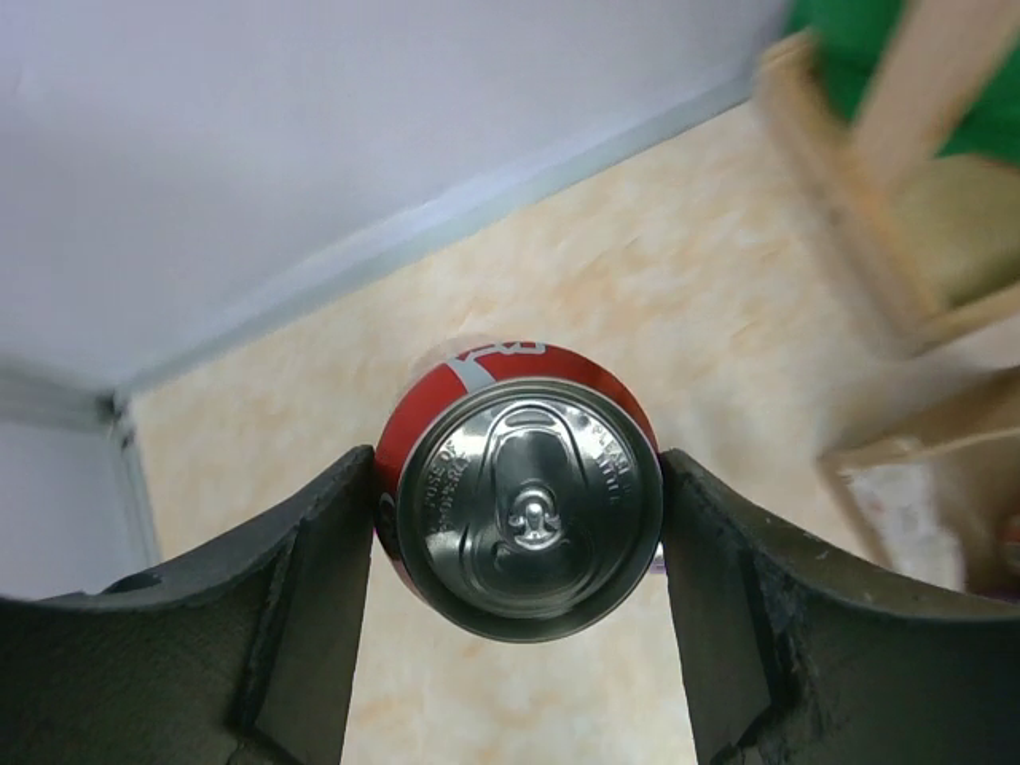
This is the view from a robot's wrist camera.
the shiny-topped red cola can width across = 0.06 metres
